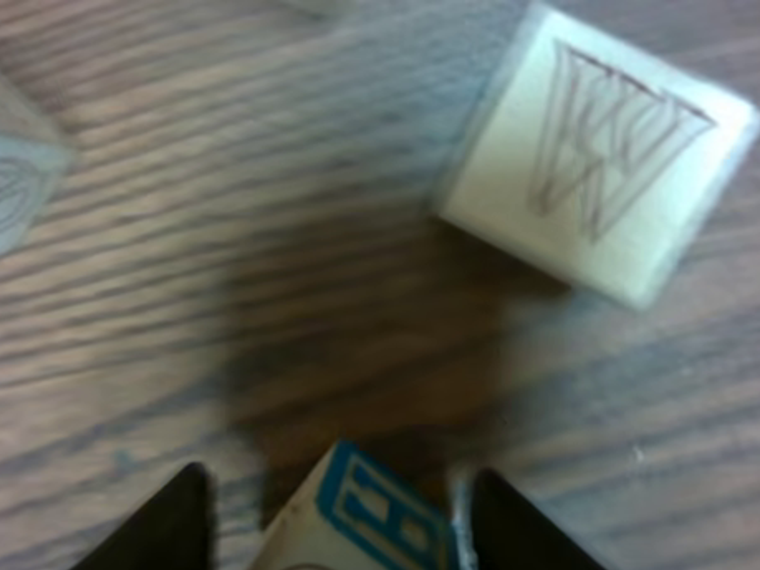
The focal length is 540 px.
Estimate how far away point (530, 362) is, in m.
0.102
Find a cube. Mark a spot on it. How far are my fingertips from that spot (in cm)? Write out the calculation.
Where the fingertips would meet: at (353, 493), depth ≈ 9.5 cm
Cube: at (608, 143), depth ≈ 6.7 cm
Ahead = object depth − fingertip depth = 6.7 − 9.5 = -2.8 cm
Right of the fingertips ≈ 3.2 cm
Down from the fingertips ≈ -5.4 cm
Distance = √(ahead² + right² + down²) = √((-2.8)² + 3.2² + (-5.4)²) = 6.9 cm
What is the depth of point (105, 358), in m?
0.114
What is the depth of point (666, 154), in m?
0.066
